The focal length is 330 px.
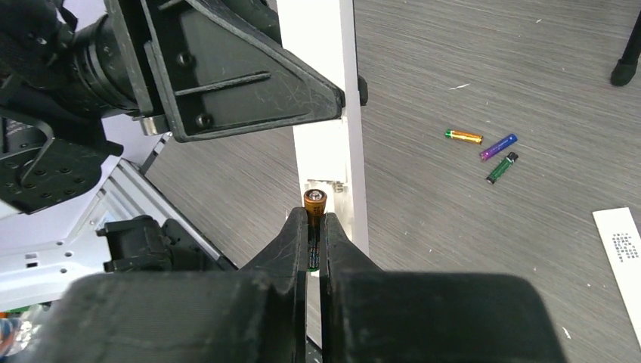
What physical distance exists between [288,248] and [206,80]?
10.6cm

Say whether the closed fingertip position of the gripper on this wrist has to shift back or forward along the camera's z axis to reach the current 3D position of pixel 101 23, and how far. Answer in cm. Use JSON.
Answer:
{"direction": "forward", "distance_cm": 3.3}

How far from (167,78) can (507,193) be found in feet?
1.173

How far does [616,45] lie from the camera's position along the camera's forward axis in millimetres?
364

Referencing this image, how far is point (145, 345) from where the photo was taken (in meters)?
0.030

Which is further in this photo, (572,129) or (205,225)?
(205,225)

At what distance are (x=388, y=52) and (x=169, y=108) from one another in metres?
0.399

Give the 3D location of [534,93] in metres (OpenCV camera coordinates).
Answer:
(0.252, -0.106, 0.384)

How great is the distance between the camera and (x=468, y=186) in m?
0.384

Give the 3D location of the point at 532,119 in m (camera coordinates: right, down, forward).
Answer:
(0.244, -0.073, 0.377)

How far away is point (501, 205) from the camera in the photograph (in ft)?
1.194

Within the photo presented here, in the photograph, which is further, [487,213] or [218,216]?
[218,216]

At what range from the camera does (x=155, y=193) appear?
1.938ft

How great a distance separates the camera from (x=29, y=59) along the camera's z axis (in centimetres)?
18.2

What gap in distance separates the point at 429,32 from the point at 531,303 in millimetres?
505

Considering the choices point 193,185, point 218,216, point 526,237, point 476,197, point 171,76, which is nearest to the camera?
point 171,76

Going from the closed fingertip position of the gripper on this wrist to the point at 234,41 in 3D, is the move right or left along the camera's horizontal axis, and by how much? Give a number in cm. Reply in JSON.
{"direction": "left", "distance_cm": 3.7}

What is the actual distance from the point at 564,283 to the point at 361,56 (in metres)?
0.389

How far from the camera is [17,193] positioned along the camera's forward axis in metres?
0.224

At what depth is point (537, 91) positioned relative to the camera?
384mm

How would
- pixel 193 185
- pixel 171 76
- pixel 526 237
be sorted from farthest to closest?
1. pixel 193 185
2. pixel 526 237
3. pixel 171 76

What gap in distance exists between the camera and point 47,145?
20.9cm

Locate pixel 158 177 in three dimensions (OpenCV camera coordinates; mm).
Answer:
(-305, -10, 605)

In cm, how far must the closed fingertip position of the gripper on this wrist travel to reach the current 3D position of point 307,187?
2.4

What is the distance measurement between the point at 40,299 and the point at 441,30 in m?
0.585

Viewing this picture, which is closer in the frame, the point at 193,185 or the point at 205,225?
the point at 205,225

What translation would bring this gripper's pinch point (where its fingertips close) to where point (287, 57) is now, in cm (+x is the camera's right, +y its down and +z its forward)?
(-1.2, -7.1, -0.8)
